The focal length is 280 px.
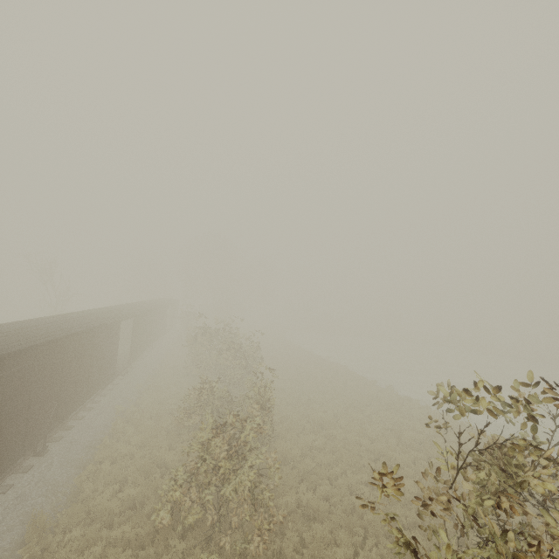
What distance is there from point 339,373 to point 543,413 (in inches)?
666

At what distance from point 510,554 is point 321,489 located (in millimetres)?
10383

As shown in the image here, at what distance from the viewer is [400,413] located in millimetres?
18797

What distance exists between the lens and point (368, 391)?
23078 mm

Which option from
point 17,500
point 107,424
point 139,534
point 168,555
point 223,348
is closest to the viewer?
point 168,555

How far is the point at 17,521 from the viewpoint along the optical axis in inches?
323

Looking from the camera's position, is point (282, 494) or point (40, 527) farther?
point (282, 494)

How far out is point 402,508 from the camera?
1002cm

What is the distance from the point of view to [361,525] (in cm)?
936

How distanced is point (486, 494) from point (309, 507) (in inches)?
340

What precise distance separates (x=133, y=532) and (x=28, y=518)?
3286 millimetres

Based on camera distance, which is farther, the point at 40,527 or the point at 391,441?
the point at 391,441

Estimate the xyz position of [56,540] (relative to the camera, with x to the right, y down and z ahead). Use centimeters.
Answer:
(-627, 732, 785)

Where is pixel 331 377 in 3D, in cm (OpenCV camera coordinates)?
(487, 921, 2620)

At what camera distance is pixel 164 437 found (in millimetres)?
13781

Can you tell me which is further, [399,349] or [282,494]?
[399,349]

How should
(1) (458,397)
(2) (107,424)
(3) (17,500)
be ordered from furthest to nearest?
1. (1) (458,397)
2. (2) (107,424)
3. (3) (17,500)

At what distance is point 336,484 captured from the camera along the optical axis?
1133 cm

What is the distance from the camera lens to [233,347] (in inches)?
747

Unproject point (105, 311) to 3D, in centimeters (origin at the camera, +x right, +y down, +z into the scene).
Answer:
(-1135, 208, 1820)

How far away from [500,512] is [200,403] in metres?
12.8
